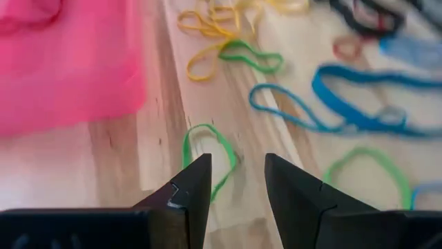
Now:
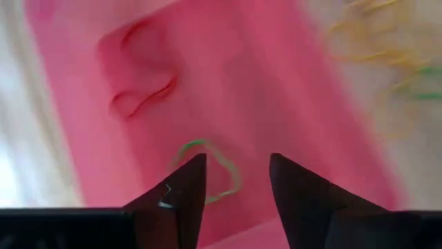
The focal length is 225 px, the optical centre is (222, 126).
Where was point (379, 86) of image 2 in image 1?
[208, 50]
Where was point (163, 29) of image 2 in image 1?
out of view
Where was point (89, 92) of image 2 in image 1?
out of view
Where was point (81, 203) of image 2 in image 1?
out of view
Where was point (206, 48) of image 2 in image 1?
[94, 10]
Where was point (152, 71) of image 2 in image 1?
[45, 14]
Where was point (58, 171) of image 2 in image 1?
out of view
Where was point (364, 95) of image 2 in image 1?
[195, 53]
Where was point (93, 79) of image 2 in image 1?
out of view
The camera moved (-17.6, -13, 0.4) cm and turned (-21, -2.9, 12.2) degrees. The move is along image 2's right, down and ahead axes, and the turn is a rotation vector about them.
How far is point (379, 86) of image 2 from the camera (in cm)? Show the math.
Match in image 1: (208, 50)
Lens distortion: small
With the camera's turn undone = (208, 50) rotated by (21, 2.9, -12.2) degrees = (188, -54)
Parallax in x = 188 - 379 = -191 px
Pixels from centre = 188 - 222 = -34 px
Depth = (focal length * move right - pixels from centre * move ahead) / parallax = (225 * (-17.6) - (-34) * 0.4) / (-191) = (-3960 - (-13.6)) / (-191) = -3946.4 / (-191) = 20.7 cm
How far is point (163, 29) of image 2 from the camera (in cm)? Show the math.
Match in image 1: out of view, so can't triangulate
Estimated depth: about 23.3 cm
